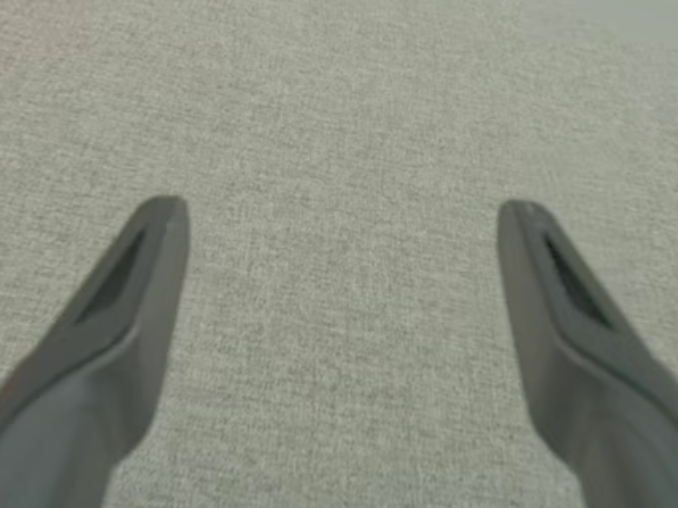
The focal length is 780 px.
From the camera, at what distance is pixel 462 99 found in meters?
0.316

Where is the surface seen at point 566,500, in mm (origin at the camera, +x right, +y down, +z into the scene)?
(58, 62, 204)

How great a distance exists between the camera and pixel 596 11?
1.448ft

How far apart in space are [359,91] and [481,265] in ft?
0.313

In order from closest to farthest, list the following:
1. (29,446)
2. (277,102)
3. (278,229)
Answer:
(29,446) < (278,229) < (277,102)

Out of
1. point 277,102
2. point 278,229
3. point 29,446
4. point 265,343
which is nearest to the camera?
point 29,446

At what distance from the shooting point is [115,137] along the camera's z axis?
252mm

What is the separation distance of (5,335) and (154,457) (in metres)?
0.051

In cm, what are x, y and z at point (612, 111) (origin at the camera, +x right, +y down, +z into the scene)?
(12.0, -6.3, 33.8)

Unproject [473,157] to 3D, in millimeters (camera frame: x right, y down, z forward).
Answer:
(50, -37, 288)

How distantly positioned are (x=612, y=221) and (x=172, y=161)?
15.8cm

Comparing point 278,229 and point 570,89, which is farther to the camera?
point 570,89

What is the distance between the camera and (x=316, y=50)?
318 mm

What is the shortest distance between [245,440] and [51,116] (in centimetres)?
13.1

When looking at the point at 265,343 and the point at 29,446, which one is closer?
the point at 29,446

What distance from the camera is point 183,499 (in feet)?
0.596

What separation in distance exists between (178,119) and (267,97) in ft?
0.125

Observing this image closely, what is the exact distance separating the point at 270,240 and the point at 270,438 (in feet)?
0.213

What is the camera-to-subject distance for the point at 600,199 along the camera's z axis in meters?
0.289

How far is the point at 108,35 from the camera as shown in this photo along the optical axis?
0.958 ft

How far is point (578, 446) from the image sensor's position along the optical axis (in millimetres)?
81

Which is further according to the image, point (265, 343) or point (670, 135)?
point (670, 135)

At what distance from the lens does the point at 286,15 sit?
0.335 metres
